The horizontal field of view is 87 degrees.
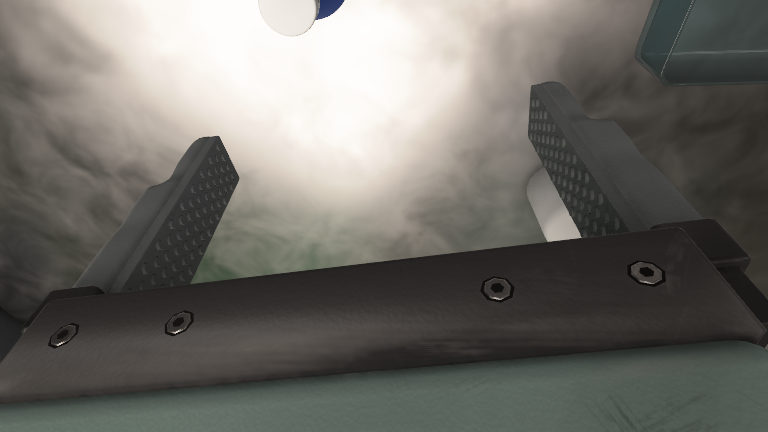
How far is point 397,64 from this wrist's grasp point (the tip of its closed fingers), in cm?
19.3

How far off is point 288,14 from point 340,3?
0.069 metres

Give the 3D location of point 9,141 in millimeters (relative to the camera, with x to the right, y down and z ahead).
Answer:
(-337, -67, 367)

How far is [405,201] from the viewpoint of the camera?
409 millimetres

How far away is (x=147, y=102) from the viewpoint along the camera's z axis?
1.122 ft

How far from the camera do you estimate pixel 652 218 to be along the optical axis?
8.1cm

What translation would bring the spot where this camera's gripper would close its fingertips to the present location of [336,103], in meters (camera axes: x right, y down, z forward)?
(-0.036, -0.065, 0.192)

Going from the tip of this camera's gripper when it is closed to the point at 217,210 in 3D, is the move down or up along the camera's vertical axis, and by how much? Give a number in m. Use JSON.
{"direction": "down", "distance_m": 0.028}

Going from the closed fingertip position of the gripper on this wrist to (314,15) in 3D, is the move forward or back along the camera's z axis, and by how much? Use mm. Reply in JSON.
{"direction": "forward", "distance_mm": 46}

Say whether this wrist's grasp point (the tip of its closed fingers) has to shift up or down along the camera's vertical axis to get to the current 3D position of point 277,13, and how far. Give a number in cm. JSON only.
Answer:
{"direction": "up", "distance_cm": 6.7}

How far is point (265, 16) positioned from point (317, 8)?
2.5cm

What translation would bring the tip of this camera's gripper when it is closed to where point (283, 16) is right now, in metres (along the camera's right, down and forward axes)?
(-0.044, -0.066, 0.046)

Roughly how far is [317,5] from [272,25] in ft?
0.079

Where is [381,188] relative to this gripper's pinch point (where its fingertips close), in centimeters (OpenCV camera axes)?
(0.1, 0.3, 24.9)

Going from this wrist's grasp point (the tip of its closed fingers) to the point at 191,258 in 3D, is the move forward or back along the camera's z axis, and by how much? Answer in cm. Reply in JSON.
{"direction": "back", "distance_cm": 2.7}

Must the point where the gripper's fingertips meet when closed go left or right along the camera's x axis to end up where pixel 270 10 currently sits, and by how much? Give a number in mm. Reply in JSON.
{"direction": "left", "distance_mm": 50}

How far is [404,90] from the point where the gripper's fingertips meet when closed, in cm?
20.0

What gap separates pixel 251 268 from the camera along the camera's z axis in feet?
1.557

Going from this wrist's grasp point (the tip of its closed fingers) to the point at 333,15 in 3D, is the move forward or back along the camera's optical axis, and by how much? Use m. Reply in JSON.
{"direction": "forward", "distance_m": 0.148}

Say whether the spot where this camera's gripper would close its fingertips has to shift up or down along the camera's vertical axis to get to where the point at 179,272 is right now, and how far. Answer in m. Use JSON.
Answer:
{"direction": "down", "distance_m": 0.046}
